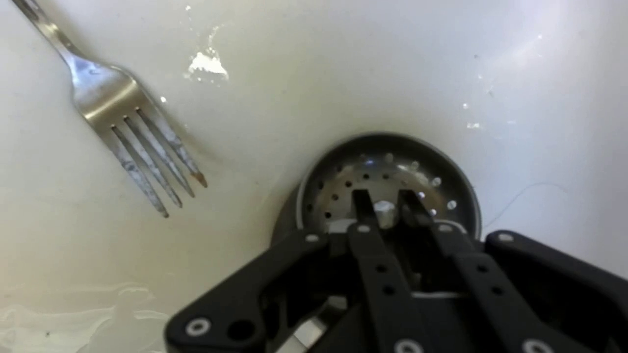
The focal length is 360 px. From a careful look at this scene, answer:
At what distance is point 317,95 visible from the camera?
0.184 m

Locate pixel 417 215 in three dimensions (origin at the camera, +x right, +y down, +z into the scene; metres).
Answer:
(0.039, 0.015, 0.140)

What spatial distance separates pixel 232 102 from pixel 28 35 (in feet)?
0.287

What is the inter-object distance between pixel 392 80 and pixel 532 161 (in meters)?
0.098

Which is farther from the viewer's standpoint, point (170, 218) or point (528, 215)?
point (528, 215)

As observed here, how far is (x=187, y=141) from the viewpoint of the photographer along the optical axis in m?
0.167

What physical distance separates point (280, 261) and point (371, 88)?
0.118 m

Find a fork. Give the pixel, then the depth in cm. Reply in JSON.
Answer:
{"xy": [105, 93], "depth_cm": 15.6}

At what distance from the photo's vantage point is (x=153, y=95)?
0.164 metres

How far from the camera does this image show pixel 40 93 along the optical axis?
15.3cm

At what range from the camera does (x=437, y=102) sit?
0.200 m

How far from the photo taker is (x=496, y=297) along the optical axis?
0.282ft

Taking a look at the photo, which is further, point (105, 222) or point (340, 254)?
point (105, 222)

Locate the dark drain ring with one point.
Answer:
[285, 222]

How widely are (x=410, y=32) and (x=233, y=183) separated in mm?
126

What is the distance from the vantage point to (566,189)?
8.52 inches

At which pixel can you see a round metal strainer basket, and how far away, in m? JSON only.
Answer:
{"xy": [387, 167], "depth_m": 0.185}

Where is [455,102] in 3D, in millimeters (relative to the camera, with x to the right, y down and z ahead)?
(78, -42, 202)

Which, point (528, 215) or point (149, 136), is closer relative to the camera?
point (149, 136)

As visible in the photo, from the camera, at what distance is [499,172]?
20.7 cm
